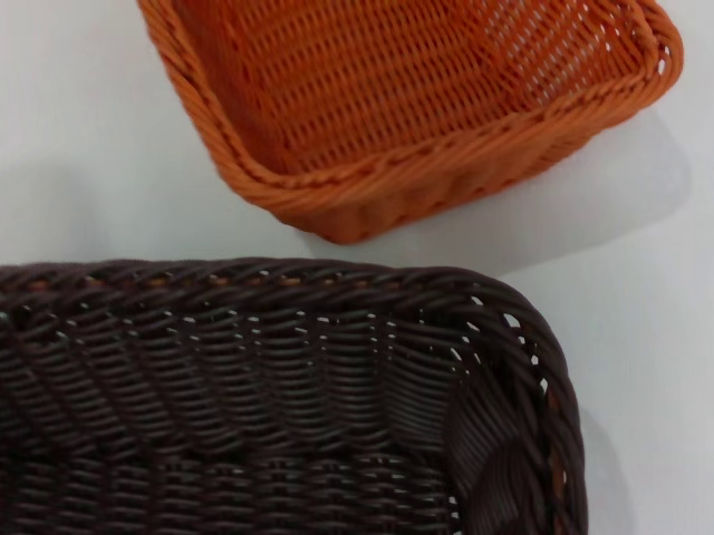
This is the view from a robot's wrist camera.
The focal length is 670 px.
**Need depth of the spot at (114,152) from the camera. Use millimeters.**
377 mm

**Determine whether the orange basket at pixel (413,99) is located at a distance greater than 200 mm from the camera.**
yes

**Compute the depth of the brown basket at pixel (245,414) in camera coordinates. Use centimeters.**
27.1 cm

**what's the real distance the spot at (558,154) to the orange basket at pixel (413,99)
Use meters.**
0.101 m

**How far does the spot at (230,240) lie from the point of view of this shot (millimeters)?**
350 mm

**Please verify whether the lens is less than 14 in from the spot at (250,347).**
yes

